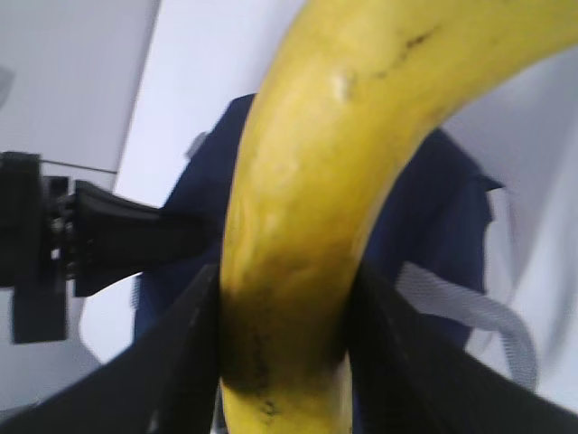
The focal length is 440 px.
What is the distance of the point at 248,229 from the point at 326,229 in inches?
0.65

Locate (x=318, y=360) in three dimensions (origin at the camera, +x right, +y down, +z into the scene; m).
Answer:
(0.006, 0.037, 0.103)

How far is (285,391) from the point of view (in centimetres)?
10.5

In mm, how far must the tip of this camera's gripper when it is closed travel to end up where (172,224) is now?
162

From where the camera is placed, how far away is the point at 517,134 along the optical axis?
355 millimetres

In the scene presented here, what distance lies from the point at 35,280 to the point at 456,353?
0.19 m

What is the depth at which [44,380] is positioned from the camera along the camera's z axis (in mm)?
727

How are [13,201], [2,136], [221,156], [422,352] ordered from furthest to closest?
1. [2,136]
2. [221,156]
3. [13,201]
4. [422,352]

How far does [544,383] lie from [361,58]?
340 mm

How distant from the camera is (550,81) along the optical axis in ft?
1.13

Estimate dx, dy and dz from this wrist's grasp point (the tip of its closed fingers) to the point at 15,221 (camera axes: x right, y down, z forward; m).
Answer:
(-0.122, -0.016, 0.079)

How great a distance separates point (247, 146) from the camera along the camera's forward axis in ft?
0.30

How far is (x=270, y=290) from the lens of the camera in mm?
93

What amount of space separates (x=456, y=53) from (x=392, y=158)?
0.02 meters

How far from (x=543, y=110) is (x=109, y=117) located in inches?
23.41

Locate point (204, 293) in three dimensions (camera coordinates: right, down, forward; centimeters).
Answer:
(-1.9, 2.0, 9.8)

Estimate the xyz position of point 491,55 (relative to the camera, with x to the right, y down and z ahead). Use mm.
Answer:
(34, -24, 75)

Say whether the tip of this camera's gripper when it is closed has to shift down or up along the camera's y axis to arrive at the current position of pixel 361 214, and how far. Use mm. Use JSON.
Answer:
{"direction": "up", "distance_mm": 23}

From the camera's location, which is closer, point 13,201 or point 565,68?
point 13,201

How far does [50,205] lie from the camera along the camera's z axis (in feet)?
0.72

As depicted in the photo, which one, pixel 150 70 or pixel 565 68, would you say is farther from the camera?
pixel 150 70

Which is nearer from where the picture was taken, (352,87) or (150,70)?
(352,87)

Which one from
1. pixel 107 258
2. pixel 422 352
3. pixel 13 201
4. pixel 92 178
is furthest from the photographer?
pixel 92 178

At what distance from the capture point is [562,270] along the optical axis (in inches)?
12.80

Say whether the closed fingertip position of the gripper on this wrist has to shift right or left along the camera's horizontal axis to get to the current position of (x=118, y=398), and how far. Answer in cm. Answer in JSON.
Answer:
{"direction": "left", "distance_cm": 2.3}

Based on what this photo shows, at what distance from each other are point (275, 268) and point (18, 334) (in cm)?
16.7

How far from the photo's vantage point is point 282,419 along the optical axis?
0.356 ft
